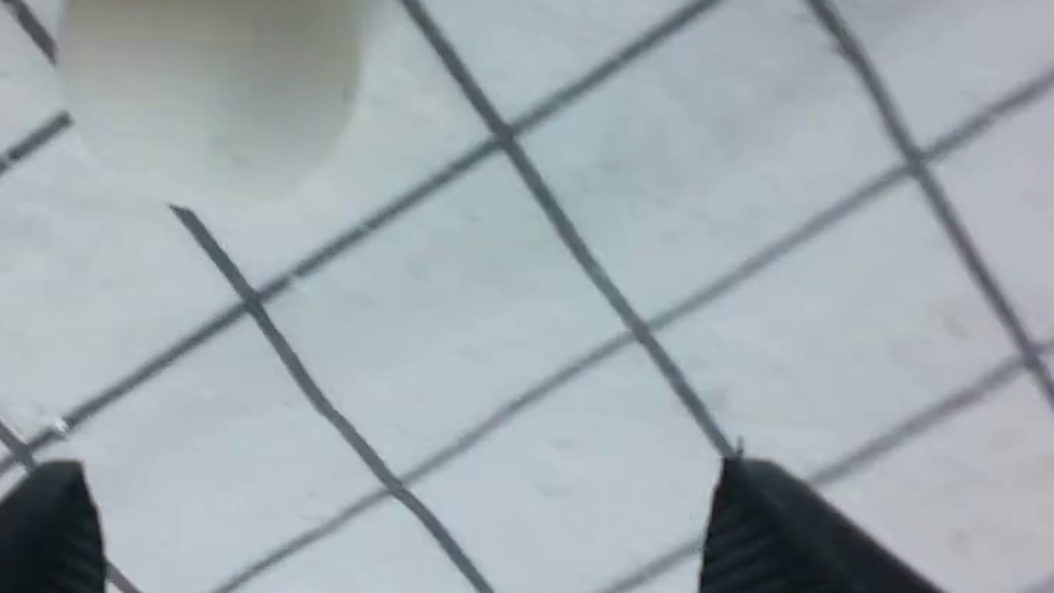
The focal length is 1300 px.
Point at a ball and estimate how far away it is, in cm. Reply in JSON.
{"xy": [209, 23], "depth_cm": 15.9}
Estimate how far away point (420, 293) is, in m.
0.206
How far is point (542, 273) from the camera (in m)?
0.204
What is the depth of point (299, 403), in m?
0.212
